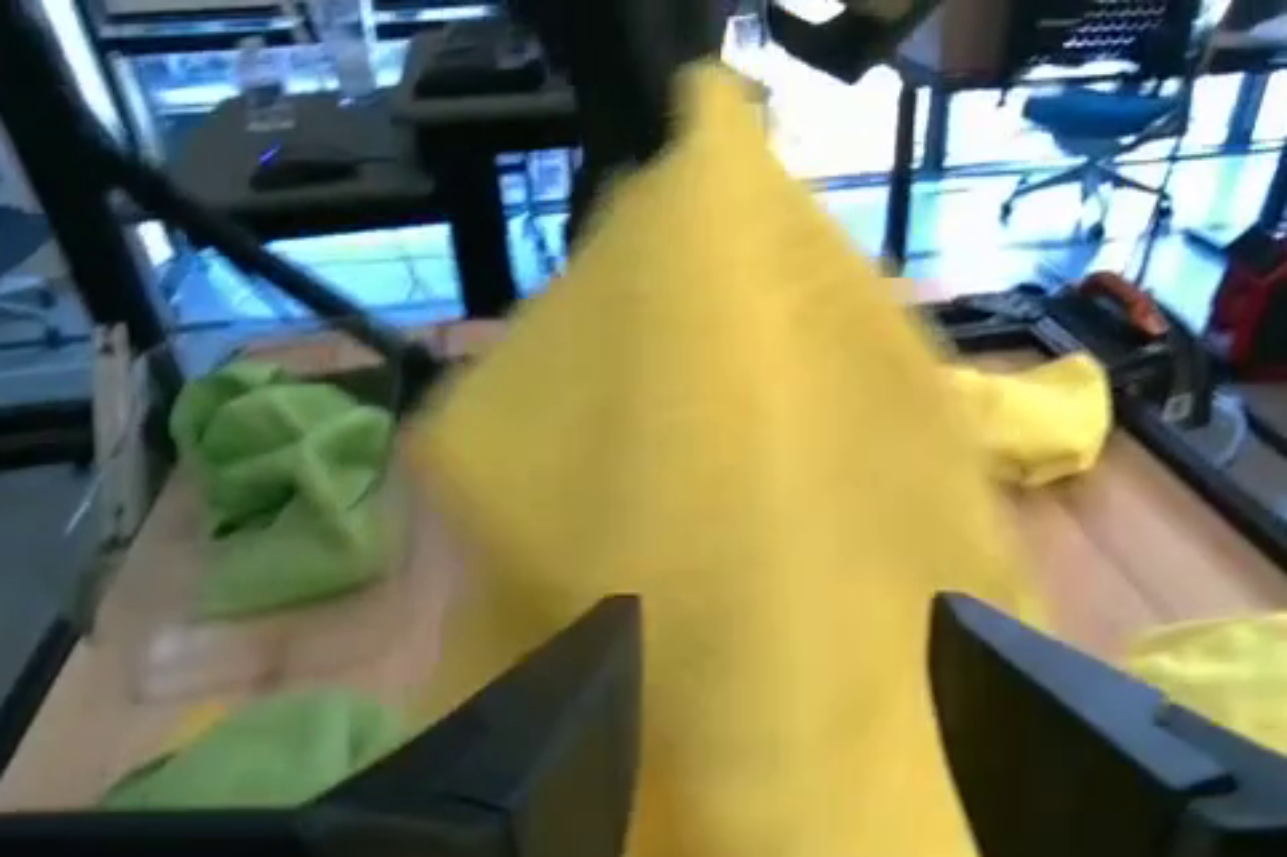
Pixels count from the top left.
Query: Does the green towel at (281, 441) have a width larger than 22 centimeters?
(A) Yes (B) No
Result: (B) No
Query: Report the depth value at the bright yellow microfiber towel at (695, 452).
(A) 3 centimeters (B) 1 centimeter (C) 6 centimeters (D) 14 centimeters
Result: (D) 14 centimeters
